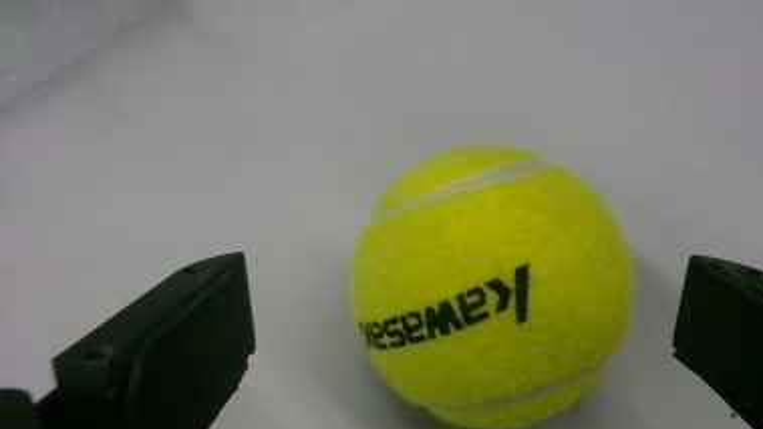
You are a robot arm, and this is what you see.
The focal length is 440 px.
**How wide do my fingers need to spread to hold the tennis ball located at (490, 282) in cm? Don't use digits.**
Six centimetres.

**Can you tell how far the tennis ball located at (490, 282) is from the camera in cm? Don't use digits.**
Eight centimetres.

